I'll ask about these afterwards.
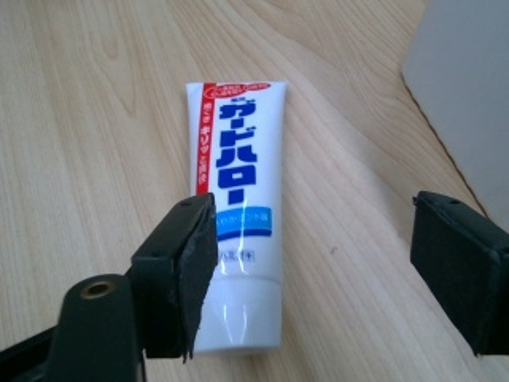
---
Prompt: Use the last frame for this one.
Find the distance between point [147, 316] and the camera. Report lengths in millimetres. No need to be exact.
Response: 70

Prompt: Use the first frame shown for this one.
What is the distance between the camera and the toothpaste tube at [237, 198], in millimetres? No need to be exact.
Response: 155

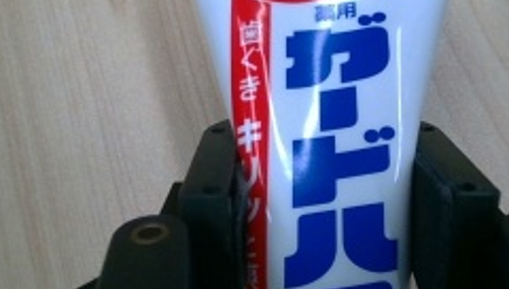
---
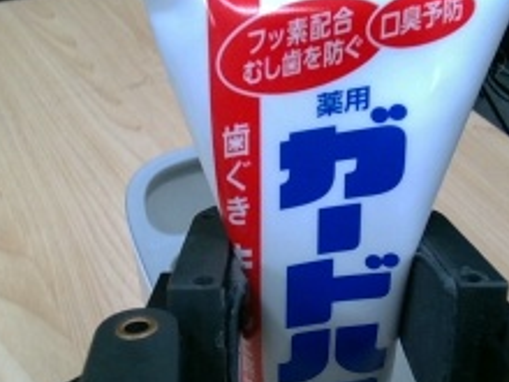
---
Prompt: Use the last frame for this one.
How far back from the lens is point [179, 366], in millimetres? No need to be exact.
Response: 61

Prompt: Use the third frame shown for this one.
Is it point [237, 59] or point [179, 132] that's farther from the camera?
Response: point [179, 132]

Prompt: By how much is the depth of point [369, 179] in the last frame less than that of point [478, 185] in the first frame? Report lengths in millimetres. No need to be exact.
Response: 106

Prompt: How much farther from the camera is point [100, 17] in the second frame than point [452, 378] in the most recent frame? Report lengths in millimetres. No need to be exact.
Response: 71

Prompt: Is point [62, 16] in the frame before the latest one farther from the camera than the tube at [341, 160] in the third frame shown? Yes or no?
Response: Yes

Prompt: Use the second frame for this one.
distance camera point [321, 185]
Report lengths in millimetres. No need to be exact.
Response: 78

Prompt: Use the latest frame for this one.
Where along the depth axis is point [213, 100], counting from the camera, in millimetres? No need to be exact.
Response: 66

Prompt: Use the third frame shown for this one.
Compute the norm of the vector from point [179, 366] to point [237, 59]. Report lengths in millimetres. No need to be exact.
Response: 38

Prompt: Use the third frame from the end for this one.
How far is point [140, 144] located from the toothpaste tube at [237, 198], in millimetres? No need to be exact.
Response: 85

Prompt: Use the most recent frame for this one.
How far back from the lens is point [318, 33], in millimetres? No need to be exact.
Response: 62

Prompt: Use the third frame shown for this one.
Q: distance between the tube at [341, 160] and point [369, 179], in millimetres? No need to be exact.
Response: 5

